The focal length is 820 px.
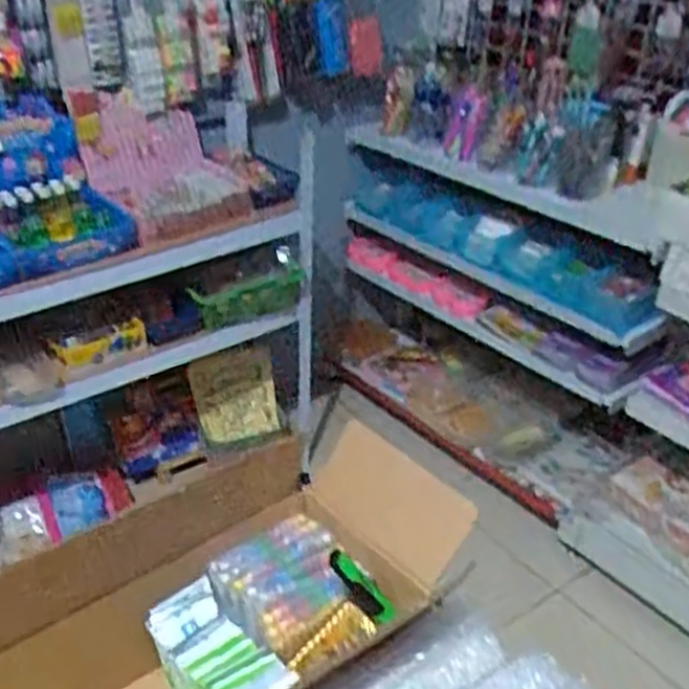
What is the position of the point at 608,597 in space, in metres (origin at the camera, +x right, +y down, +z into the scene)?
(0.579, 0.557, 1.825)

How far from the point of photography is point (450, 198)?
2.07m

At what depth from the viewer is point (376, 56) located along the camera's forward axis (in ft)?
7.59

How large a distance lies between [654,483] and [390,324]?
33.50 inches

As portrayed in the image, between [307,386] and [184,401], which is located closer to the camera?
[184,401]

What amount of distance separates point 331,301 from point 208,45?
0.84m

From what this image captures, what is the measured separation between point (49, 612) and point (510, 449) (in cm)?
153.5

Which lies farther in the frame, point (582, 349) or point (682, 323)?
point (582, 349)

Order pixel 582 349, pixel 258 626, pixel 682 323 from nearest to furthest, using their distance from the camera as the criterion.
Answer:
pixel 258 626
pixel 682 323
pixel 582 349

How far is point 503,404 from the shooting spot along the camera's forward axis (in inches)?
82.24

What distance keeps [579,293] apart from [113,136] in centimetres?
106.9

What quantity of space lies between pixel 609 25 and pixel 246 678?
165.2cm

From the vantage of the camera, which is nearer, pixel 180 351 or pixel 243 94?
pixel 180 351

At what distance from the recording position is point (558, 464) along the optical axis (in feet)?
6.49

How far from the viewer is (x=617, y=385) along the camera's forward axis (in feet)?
5.92

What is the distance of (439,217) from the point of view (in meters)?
2.11

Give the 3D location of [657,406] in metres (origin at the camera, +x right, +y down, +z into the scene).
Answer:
(0.654, 0.135, 1.793)

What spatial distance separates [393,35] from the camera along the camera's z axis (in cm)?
222.3

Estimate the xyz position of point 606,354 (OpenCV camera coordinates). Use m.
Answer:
(0.552, 0.025, 1.809)

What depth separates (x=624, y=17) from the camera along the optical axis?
1867 millimetres

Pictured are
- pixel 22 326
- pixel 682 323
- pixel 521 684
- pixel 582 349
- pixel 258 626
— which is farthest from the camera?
pixel 582 349

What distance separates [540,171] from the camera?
1846mm

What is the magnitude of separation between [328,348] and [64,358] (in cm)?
99.9
